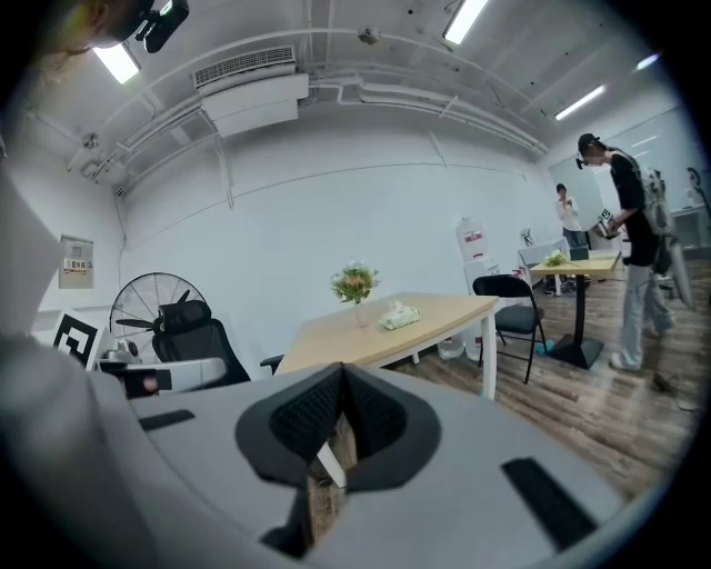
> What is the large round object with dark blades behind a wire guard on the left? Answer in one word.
Fan
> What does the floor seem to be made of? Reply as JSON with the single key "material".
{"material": "wood"}
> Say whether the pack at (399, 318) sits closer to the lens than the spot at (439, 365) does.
Yes
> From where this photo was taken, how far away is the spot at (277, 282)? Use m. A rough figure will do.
1.4
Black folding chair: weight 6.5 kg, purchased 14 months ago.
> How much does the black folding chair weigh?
6.5 kg
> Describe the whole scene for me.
This is a wide fisheye view of a white-walled indoor room with exposed pipes and strip lights on the ceiling. Tables, chairs and a large fan are spread around the room. Two people are standing on the right side, and a dark gripper fills the foreground.
